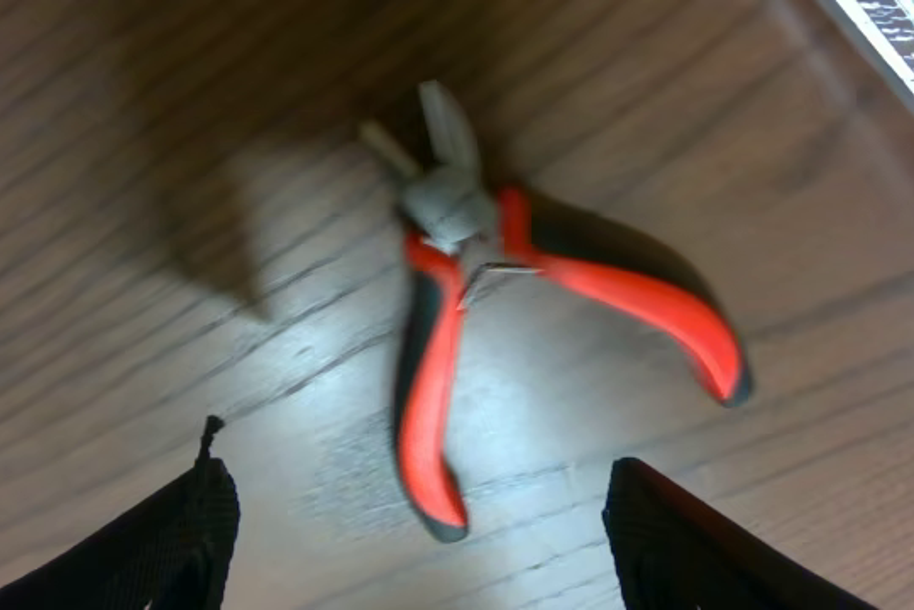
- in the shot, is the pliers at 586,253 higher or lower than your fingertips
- In the shot, the pliers at 586,253 appears higher than the fingertips.
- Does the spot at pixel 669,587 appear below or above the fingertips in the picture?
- The spot at pixel 669,587 appears below the fingertips in the picture.
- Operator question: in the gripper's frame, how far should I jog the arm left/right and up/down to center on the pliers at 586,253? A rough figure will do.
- Shift 4 cm to the right and 3 cm up.
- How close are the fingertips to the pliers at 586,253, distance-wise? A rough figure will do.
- Around 7 cm to the pliers at 586,253.
